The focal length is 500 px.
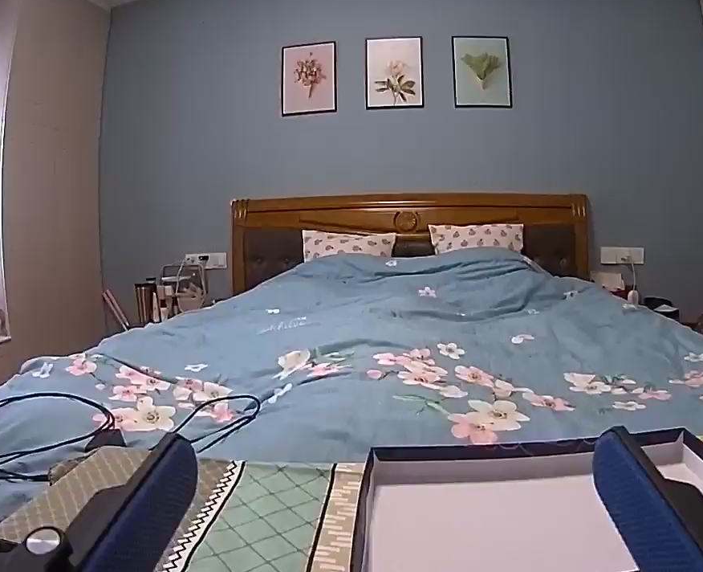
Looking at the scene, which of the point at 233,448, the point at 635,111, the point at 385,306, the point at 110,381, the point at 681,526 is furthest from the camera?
the point at 635,111

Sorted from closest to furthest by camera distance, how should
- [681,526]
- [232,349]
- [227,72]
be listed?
[681,526]
[232,349]
[227,72]

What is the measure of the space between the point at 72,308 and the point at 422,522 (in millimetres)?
2722

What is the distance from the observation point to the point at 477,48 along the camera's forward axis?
231.6 cm

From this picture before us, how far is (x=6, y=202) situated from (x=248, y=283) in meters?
1.350

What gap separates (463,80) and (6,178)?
2368 mm

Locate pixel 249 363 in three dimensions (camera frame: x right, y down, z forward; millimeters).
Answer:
(-229, 172, 1088)

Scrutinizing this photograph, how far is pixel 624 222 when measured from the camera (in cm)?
230.0

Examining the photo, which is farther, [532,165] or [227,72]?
[227,72]

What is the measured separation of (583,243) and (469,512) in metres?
2.228

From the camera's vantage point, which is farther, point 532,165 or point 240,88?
point 240,88

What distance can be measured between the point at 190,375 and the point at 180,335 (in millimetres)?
290

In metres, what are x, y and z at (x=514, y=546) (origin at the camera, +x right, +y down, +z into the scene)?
(0.109, 0.181, 0.295)

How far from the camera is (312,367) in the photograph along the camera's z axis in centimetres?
91.2

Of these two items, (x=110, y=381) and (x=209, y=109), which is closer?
(x=110, y=381)

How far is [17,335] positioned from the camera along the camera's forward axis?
6.753ft

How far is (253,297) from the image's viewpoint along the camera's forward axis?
71.83 inches

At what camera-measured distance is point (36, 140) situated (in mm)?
2146

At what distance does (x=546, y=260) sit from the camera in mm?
2245

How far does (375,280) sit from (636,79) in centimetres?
181.3

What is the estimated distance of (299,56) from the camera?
2469mm

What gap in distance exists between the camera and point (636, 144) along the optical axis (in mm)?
2236

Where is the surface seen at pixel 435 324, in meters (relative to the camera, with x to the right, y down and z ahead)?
(0.226, 0.103, 1.323)
